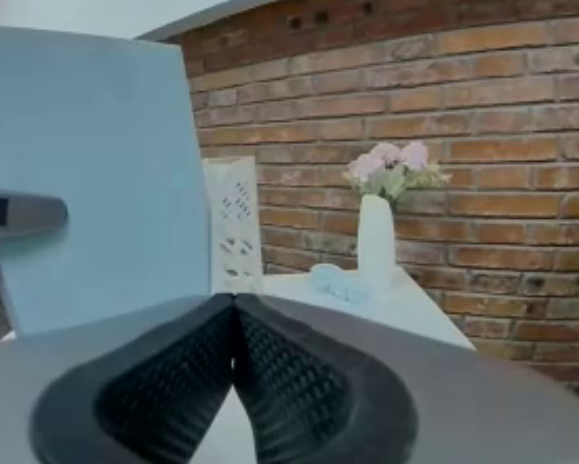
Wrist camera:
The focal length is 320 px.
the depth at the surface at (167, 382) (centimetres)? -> ~8.2 centimetres
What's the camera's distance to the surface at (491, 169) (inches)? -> ~24.6 inches
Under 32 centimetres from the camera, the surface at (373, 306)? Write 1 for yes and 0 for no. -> 0
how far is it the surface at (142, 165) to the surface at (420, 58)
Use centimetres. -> ~63.1 centimetres
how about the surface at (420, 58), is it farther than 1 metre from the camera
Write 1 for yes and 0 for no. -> 0
